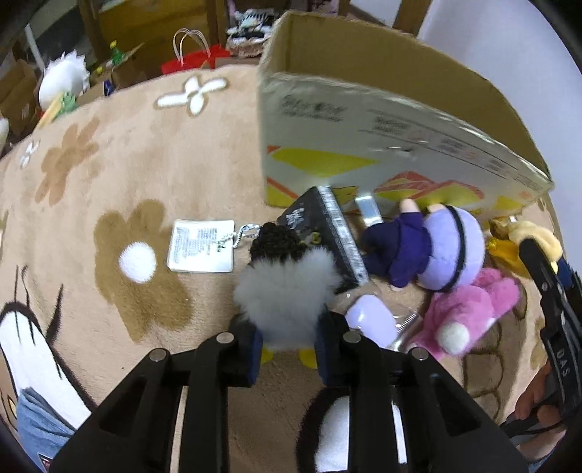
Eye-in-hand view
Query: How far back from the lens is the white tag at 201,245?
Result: 16.0 cm
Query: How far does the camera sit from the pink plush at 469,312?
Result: 9.9 cm
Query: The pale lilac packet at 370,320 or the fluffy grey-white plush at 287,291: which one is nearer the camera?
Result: the fluffy grey-white plush
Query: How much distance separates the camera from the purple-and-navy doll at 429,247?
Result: 12.8 cm
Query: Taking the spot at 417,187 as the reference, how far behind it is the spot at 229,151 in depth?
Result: 6.3 cm
